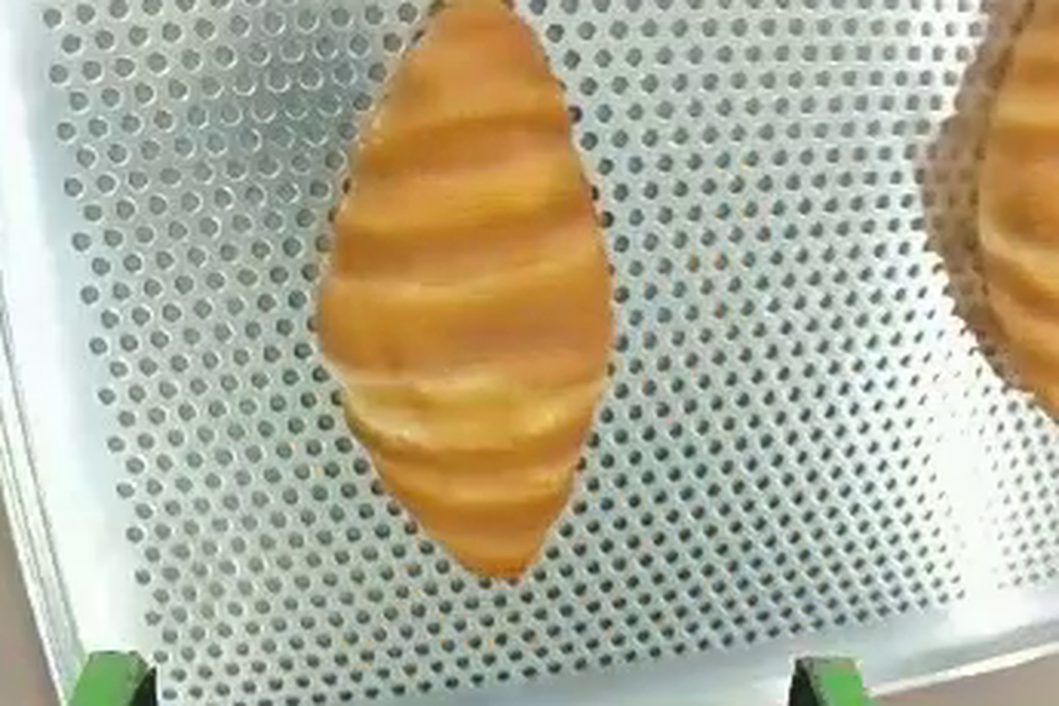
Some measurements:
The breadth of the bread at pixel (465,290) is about 0.064 m.
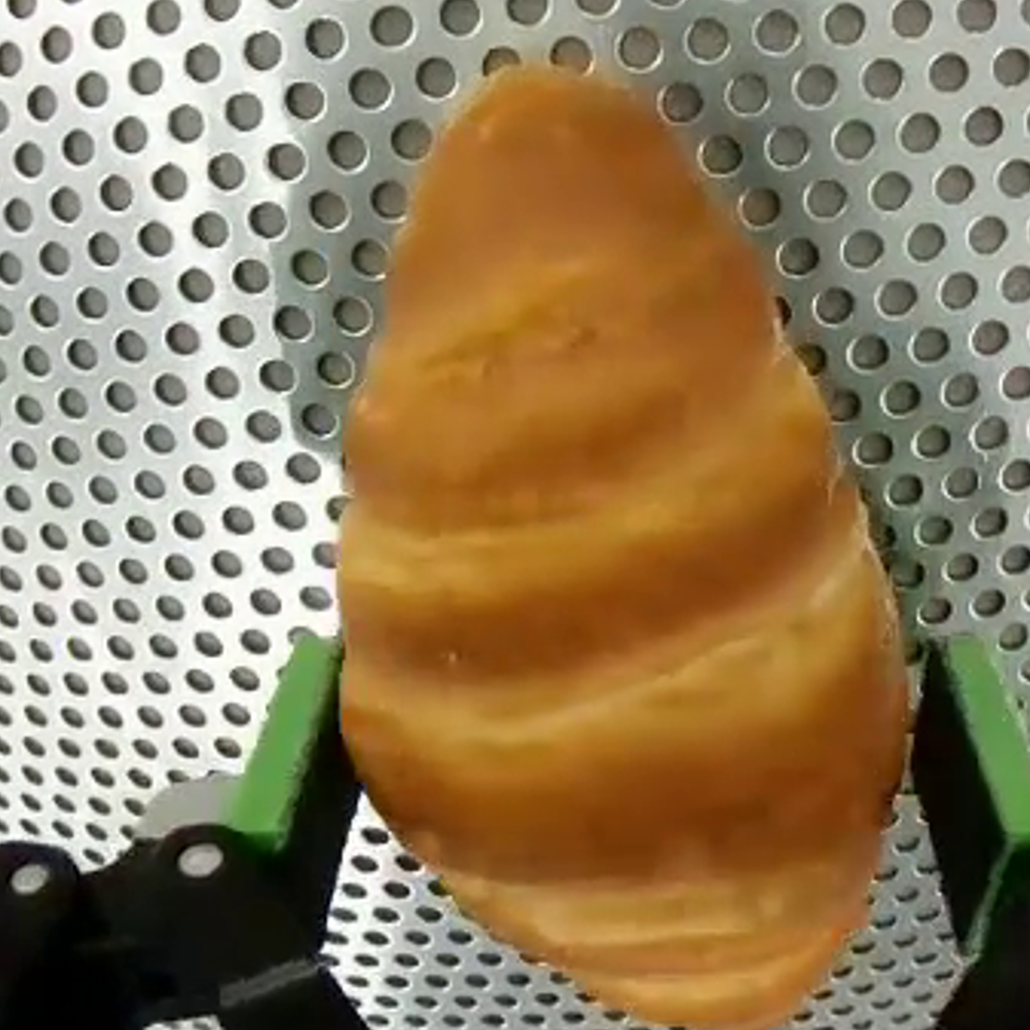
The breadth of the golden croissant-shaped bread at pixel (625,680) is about 0.056 m.
